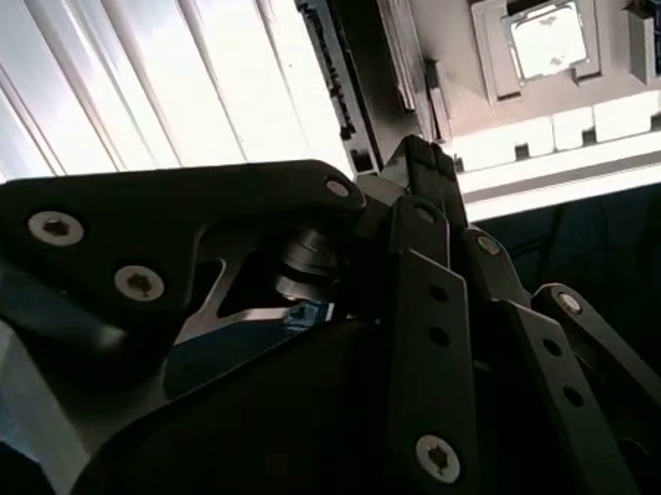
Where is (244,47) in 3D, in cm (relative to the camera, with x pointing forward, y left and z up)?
(31.7, 4.7, 10.9)

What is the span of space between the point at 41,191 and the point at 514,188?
0.314m

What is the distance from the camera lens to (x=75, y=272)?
0.072 m

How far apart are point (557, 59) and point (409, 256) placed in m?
0.233

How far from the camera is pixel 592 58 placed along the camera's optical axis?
285 mm

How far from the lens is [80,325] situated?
71 millimetres

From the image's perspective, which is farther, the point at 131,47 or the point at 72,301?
the point at 131,47

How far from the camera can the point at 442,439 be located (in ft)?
0.225

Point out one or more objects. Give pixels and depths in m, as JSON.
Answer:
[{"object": "grey holder", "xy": [495, 46], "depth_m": 0.288}, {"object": "disk", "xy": [353, 43], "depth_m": 0.158}, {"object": "processor chip", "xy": [547, 40], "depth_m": 0.280}]

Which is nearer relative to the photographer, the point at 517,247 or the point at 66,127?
the point at 66,127

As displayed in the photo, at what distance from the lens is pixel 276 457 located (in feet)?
0.221

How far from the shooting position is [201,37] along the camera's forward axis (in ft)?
1.035

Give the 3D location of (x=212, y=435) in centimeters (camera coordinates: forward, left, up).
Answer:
(6.7, 1.3, -2.1)

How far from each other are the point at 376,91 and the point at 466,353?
102 mm

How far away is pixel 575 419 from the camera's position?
7.8 cm

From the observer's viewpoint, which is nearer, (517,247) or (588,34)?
(588,34)

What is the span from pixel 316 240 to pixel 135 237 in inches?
1.49

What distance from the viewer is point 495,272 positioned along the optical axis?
116mm
